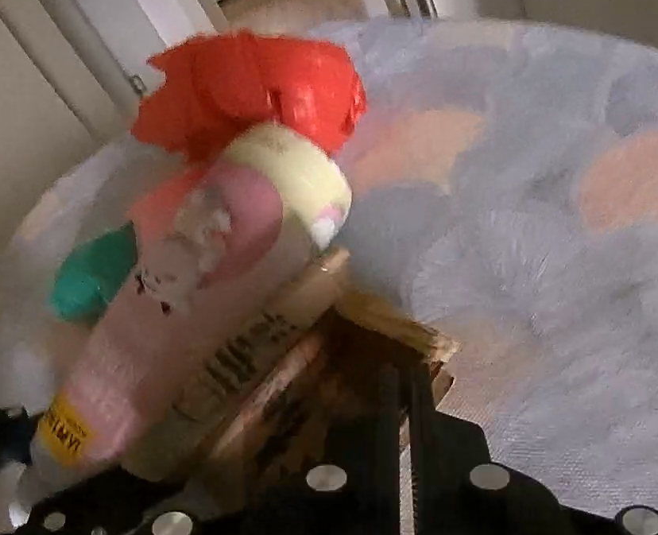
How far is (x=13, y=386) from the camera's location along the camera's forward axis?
236 millimetres

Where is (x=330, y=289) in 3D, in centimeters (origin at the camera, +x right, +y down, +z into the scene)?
(0.0, 0.7, 14.4)

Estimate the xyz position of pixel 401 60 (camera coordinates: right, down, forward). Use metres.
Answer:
(0.035, -0.105, 0.232)

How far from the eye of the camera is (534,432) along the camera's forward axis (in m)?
0.117

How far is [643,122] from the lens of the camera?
0.152m

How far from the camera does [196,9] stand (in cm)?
187.3

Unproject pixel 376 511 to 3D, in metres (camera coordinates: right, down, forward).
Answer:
(0.007, 0.040, 0.073)

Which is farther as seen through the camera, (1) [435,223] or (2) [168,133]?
(2) [168,133]

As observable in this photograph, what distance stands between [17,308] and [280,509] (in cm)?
28.1

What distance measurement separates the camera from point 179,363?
0.138 metres

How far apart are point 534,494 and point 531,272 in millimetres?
86

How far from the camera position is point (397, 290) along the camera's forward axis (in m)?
0.162

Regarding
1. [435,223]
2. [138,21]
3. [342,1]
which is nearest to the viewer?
[435,223]

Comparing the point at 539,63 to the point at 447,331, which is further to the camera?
the point at 539,63

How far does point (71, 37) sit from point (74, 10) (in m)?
0.126

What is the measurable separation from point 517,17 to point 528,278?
3.103ft

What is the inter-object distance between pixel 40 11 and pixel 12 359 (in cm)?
102.5

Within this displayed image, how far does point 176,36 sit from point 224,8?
1390 millimetres

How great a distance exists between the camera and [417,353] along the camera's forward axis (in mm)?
130

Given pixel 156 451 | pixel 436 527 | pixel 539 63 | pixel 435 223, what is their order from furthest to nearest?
pixel 539 63
pixel 435 223
pixel 156 451
pixel 436 527

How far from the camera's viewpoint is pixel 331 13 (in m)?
2.257

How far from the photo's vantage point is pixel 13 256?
318mm
